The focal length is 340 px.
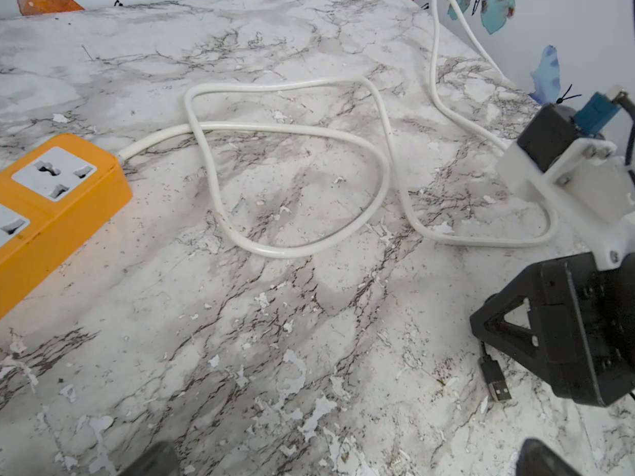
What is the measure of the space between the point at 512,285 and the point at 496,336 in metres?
0.038

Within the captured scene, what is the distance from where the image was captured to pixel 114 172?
0.813ft

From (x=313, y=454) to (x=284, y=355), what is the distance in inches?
2.27

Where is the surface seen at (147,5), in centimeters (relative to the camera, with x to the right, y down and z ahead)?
(-18.9, -24.4, 41.8)

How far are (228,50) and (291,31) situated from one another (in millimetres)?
94

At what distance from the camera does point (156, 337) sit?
218mm

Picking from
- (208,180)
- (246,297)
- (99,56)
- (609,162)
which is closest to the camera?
(609,162)

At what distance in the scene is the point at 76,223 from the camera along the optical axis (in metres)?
0.234

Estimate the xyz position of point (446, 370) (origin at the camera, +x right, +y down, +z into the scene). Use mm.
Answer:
(92, 89, 235)

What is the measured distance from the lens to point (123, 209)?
26.6 cm

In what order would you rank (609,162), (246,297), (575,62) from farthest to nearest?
1. (575,62)
2. (246,297)
3. (609,162)

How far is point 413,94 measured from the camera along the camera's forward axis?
16.54 inches

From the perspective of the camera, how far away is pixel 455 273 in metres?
0.282

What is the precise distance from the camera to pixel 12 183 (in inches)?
8.92

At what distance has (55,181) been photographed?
9.14 inches

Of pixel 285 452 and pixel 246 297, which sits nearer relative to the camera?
pixel 285 452

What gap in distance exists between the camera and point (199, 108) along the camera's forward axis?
1.115 ft

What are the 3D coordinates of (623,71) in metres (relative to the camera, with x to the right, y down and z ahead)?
(0.394, -0.201, 0.425)

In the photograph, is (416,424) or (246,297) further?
(246,297)

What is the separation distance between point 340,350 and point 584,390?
0.450 ft

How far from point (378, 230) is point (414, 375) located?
11.7 centimetres

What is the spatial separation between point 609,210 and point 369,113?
10.13 inches

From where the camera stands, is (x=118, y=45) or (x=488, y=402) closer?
(x=488, y=402)
